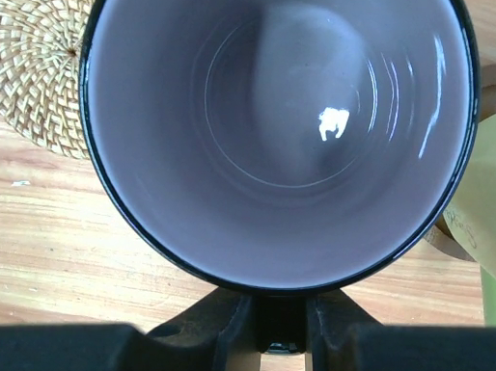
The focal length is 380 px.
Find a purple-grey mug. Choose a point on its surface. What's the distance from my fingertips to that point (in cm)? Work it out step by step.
Where the fingertips would meet: at (285, 261), depth ≈ 14.9 cm
Purple-grey mug: at (281, 130), depth ≈ 12.6 cm
Ahead = object depth - fingertip depth = 12.6 - 14.9 = -2.3 cm
Right of the fingertips ≈ 0.0 cm
Down from the fingertips ≈ -4.7 cm
Distance = √(ahead² + right² + down²) = √((-2.3)² + 0.0² + (-4.7)²) = 5.2 cm
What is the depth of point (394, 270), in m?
0.23
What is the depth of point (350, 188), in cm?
11.4
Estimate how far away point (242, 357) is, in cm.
7.8
